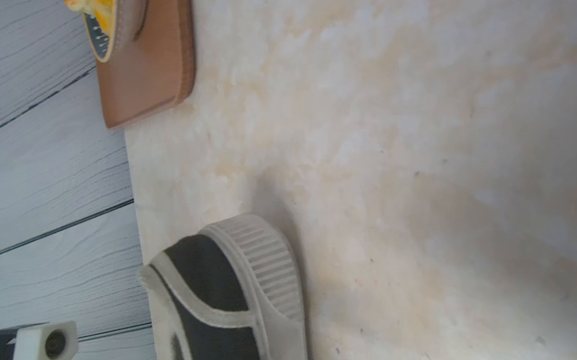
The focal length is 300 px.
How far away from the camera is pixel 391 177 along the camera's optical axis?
0.133 metres

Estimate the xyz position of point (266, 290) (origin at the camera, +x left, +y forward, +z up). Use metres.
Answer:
(0.011, 0.160, -0.057)

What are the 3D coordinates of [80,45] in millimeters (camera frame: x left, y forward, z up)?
(313, 541, 186)

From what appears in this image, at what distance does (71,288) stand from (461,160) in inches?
24.85

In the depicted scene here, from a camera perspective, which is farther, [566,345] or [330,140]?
[330,140]

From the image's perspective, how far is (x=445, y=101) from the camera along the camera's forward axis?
0.373ft

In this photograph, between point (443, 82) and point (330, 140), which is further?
point (330, 140)

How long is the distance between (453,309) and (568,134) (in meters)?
0.069

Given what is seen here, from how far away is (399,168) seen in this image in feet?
0.425

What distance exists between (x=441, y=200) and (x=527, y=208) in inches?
1.15

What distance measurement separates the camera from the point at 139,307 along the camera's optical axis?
0.581 metres

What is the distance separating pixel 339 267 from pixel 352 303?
0.064 feet

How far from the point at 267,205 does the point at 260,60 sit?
0.088 meters

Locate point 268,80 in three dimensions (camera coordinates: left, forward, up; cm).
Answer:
(1.1, 20.4, 5.6)

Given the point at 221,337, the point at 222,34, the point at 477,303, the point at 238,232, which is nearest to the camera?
the point at 477,303

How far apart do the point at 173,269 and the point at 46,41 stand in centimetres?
51.8

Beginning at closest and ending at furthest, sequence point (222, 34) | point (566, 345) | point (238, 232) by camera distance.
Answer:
1. point (566, 345)
2. point (238, 232)
3. point (222, 34)

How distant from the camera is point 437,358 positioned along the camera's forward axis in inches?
4.57

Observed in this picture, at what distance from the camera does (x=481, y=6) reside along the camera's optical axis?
10.4cm

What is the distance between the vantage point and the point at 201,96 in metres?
0.283

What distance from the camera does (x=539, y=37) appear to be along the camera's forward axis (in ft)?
0.297

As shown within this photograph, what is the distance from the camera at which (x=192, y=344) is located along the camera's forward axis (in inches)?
5.79

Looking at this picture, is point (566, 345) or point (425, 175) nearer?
point (566, 345)
